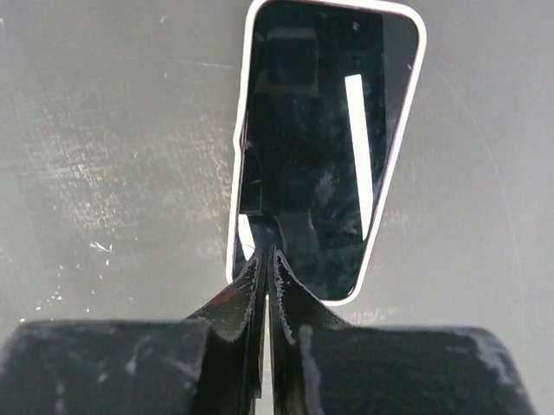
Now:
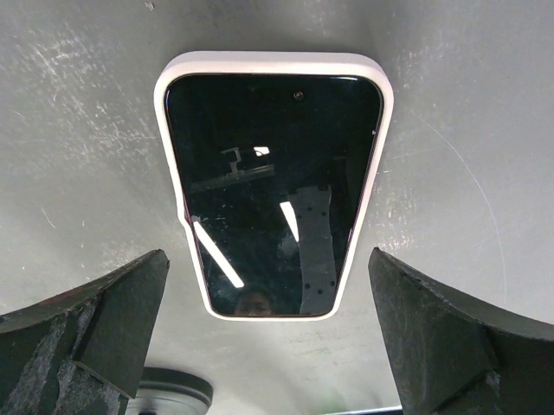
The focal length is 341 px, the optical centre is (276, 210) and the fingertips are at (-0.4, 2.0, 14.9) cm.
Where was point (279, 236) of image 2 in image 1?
[318, 175]
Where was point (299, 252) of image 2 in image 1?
[332, 199]
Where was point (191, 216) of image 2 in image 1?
[245, 141]
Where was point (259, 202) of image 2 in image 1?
[308, 131]
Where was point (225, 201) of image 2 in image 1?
[278, 127]
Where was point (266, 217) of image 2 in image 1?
[311, 151]
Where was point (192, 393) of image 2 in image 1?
out of view
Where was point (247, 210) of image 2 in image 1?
[295, 140]
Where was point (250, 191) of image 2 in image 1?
[303, 118]
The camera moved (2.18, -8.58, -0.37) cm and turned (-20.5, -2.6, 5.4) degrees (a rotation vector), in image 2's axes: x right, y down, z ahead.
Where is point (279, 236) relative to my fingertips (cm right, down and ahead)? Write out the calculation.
In image 1: (318, 175)
Lens distortion: small
With the camera's turn undone = (318, 175) rotated by (20.5, 2.6, -5.4) degrees = (329, 35)
Disparity in y = 35 - 236 = -201 px
Pixels from centre = 35 - 210 = -175 px
Depth = (focal length × move down - pixels from centre × move ahead) / disparity = (341 × (-8.58) - (-175) × (-0.37)) / (-201) = (-2925.78 - 64.75) / (-201) = -2990.53 / (-201) = 14.9 cm
Right of the camera = (x - centre x) × depth / focal length = (279 - 276) × 14.9 / 341 = 0.1 cm
Down from the camera = (y - centre y) × depth / focal length = (236 - 210) × 14.9 / 341 = 1.1 cm
Offset = (right, down, depth) - fingertips = (0.1, 1.1, 14.9) - (-0.4, 2.0, 14.9) = (0.5, -0.9, 0.0) cm
Between the fingers? maybe
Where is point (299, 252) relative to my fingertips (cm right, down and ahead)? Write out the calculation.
In image 1: (332, 199)
Lens distortion: small
With the camera's turn undone = (332, 199) rotated by (20.5, 2.6, -5.4) degrees = (346, 63)
Disparity in y = 63 - 252 = -189 px
Pixels from centre = 63 - 210 = -147 px
Depth = (focal length × move down - pixels from centre × move ahead) / disparity = (341 × (-8.58) - (-147) × (-0.37)) / (-189) = (-2925.78 - 54.39) / (-189) = -2980.17 / (-189) = 15.8 cm
Right of the camera = (x - centre x) × depth / focal length = (299 - 276) × 15.8 / 341 = 1.1 cm
Down from the camera = (y - centre y) × depth / focal length = (252 - 210) × 15.8 / 341 = 1.9 cm
Offset = (right, down, depth) - fingertips = (1.1, 1.9, 15.8) - (-0.4, 2.0, 14.9) = (1.5, -0.1, 0.9) cm
Between the fingers? maybe
